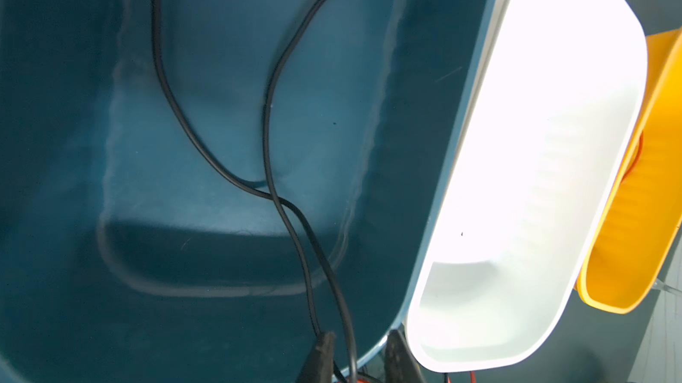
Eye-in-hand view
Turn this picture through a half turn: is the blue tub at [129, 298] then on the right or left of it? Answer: right
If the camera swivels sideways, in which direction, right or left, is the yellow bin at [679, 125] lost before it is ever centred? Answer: left
